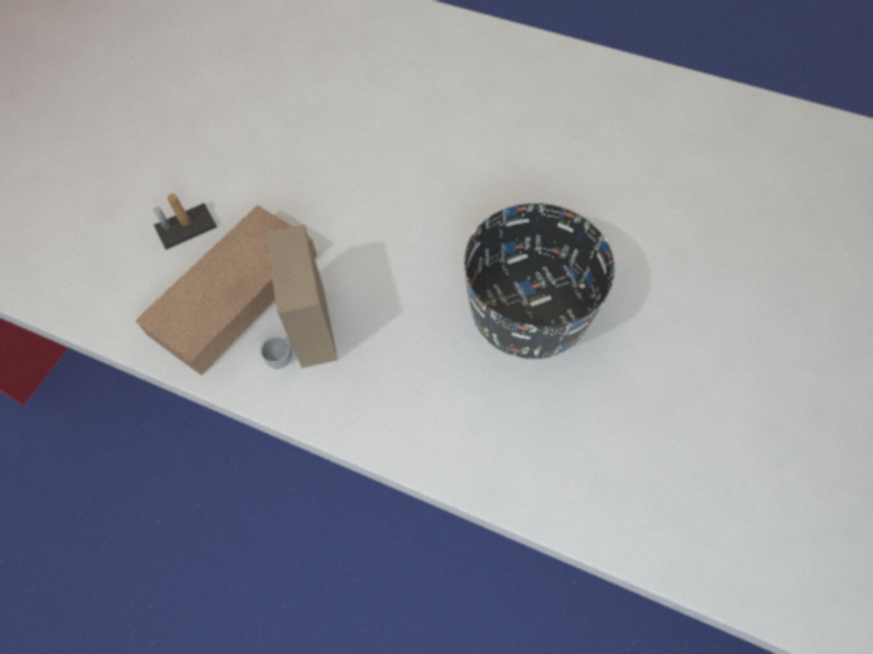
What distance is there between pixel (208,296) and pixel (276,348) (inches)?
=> 4in
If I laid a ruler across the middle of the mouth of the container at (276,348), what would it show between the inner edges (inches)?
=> 1in
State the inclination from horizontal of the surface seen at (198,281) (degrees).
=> 0°
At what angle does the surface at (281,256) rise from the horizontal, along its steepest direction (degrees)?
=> 0°
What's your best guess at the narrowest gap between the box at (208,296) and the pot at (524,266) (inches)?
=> 7in
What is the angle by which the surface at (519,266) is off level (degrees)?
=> 0°
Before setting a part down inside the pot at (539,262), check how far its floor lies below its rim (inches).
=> 3in
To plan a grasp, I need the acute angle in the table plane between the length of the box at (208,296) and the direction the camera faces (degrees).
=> 38°
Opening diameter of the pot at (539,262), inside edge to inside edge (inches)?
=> 6in
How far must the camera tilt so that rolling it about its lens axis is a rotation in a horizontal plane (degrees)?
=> 29°
